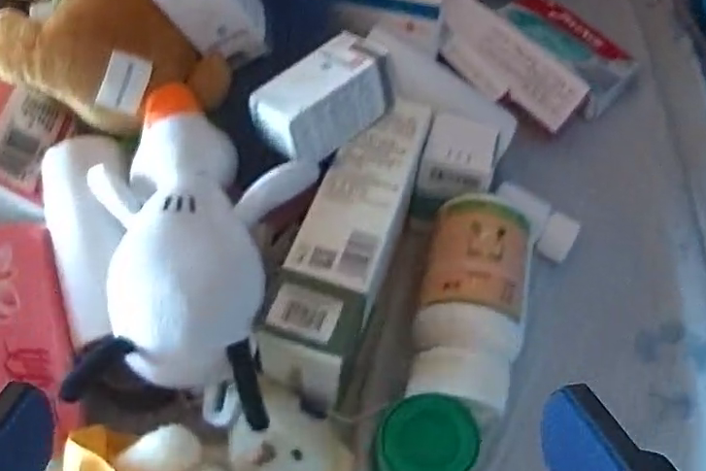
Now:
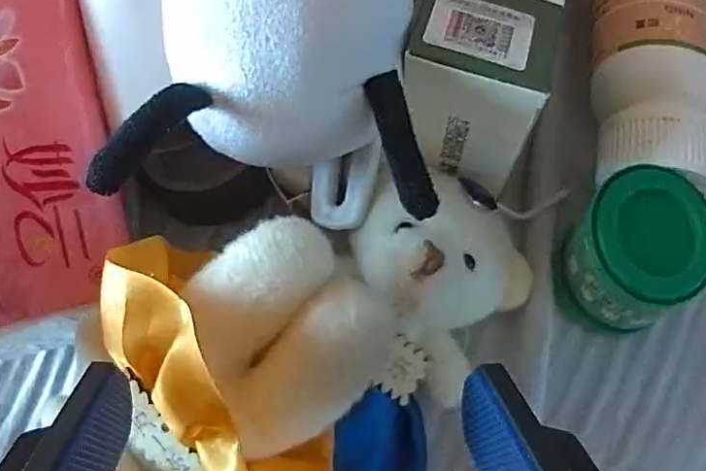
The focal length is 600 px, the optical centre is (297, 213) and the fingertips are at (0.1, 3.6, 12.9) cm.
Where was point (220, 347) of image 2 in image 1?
out of view
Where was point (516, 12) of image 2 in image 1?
[331, 299]
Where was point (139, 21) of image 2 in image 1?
[92, 276]
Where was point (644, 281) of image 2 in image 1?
out of view
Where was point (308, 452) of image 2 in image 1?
out of view
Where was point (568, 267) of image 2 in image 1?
[378, 457]
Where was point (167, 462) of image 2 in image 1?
out of view
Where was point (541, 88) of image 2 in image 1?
[340, 355]
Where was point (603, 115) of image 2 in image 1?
[416, 350]
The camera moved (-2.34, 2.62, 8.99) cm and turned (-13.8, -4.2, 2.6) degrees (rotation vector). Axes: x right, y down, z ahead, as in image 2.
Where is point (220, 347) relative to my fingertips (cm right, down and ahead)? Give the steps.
In image 1: out of view, so can't triangulate
Estimated depth ≈ 11.8 cm
Right of the camera = (x − centre x) × depth / focal length = (220 − 297) × 11.8 / 600 = -1.5 cm
Down from the camera = (y − centre y) × depth / focal length = (347 − 213) × 11.8 / 600 = 2.6 cm
Offset = (right, down, depth) − fingertips = (-1.5, 2.6, 11.8) − (0.1, 3.6, 12.9) = (-1.6, -1.0, -1.1) cm
Between the fingers? maybe
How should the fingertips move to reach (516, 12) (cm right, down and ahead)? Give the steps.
In image 1: (331, 299)
Lens distortion: too large to triangulate
Estimated depth ≈ 13.3 cm
Right of the camera ≈ 5.3 cm
Down from the camera ≈ -4.9 cm
Offset = (right, down, depth) − fingertips = (5.3, -4.9, 13.3) − (0.1, 3.6, 12.9) = (5.2, -8.5, 0.4) cm
Between the fingers? no
